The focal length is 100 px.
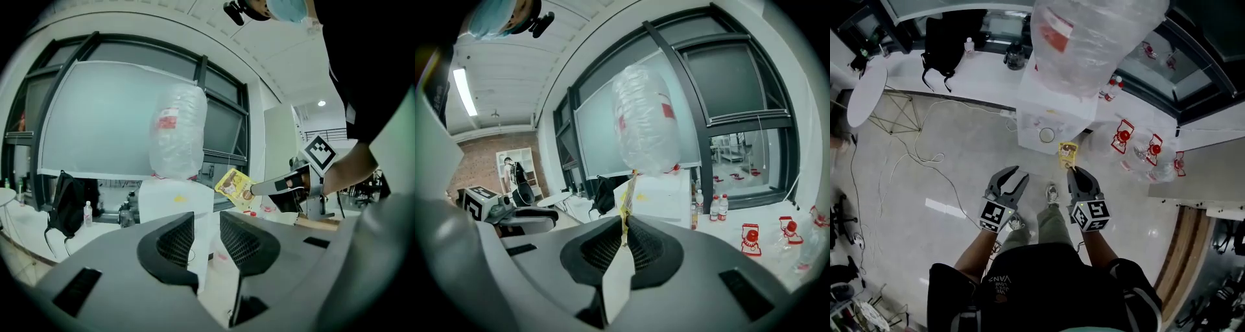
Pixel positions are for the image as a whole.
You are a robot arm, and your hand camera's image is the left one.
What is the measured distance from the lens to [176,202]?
1.142ft

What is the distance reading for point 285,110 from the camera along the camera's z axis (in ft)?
3.482

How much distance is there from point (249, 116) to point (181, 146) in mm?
1680

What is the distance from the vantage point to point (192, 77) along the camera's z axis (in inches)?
46.51

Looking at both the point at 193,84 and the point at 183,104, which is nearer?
the point at 183,104

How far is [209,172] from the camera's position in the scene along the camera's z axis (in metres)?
1.665

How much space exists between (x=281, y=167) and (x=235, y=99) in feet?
5.018

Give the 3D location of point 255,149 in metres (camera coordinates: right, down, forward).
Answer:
(0.744, -0.256, 1.457)

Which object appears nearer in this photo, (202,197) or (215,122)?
(202,197)

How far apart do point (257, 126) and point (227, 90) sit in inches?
36.34

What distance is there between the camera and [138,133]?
31.51 inches

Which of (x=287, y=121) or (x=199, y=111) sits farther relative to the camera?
(x=287, y=121)

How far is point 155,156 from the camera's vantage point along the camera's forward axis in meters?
0.379

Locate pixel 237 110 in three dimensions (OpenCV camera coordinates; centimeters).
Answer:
(49.8, -92.6, 150.1)

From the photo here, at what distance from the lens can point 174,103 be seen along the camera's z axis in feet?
1.214

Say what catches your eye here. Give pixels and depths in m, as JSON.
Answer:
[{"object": "packet", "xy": [234, 185], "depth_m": 0.230}]

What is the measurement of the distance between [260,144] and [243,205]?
1435 mm

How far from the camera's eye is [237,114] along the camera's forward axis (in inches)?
62.36
